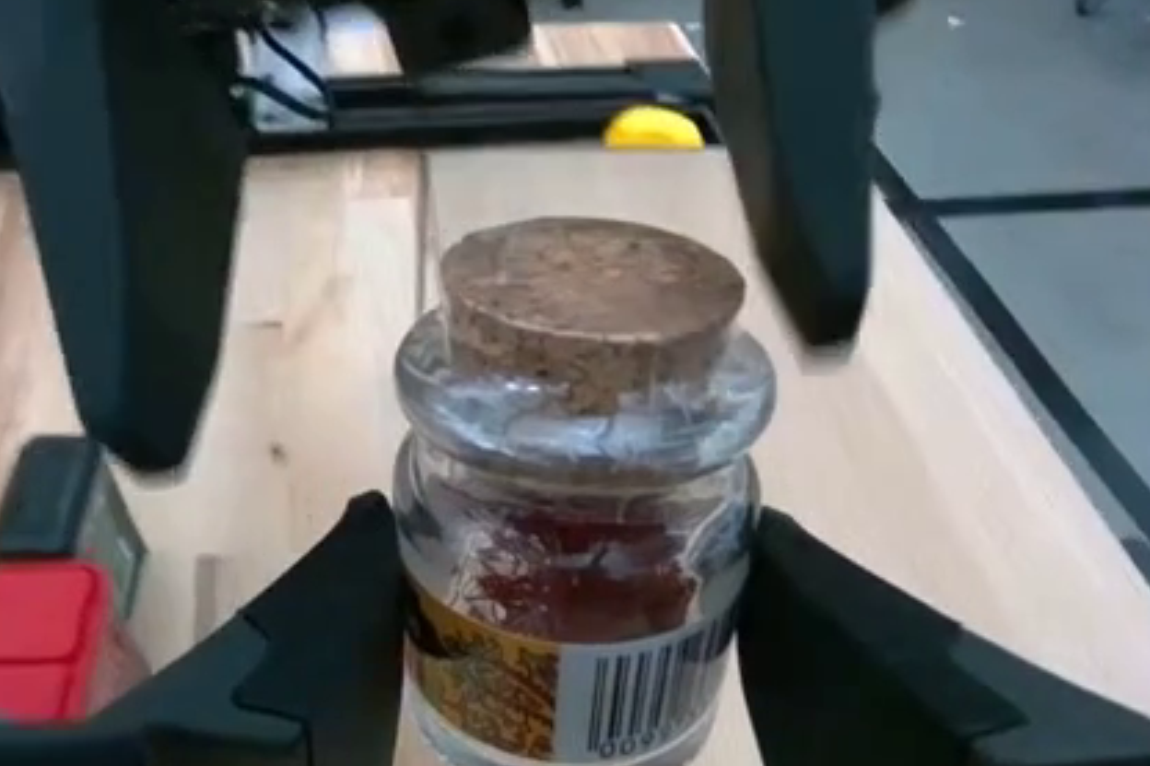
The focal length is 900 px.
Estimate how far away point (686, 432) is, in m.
0.08
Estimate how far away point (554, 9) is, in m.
2.46
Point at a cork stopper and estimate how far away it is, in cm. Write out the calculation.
Location: (592, 294)
Edge pixels: (449, 316), (733, 316)
Span in the image = 733 - 449 = 284 px
Actual span ≈ 2.6 cm
Distance from the camera = focal length * actual span / span in the image = 900 * 2.6 / 284 = 8.2 cm
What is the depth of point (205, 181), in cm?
11.0
